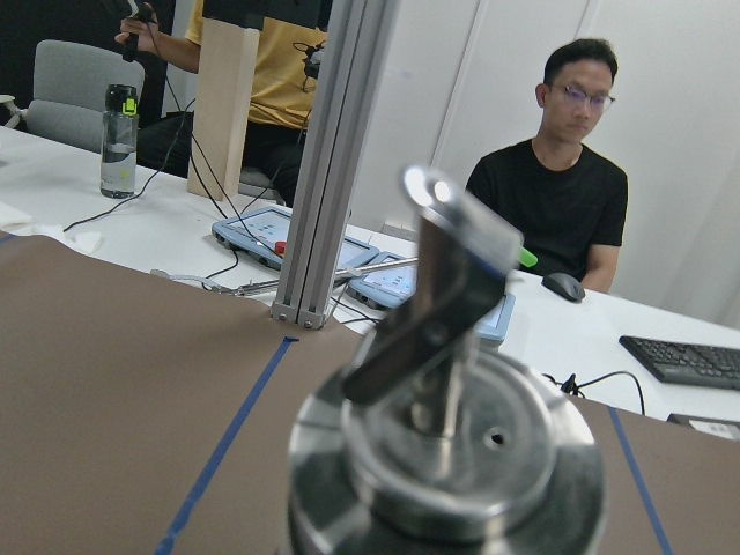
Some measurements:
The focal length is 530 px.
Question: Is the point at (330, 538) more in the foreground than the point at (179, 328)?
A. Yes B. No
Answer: A

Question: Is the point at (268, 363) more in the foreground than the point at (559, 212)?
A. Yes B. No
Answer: A

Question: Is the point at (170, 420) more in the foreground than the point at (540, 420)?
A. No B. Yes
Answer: A

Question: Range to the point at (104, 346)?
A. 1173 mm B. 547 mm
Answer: B

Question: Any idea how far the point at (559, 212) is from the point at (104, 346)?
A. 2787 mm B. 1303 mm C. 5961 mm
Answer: B

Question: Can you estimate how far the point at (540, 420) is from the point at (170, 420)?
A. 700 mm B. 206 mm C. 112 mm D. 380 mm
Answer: D

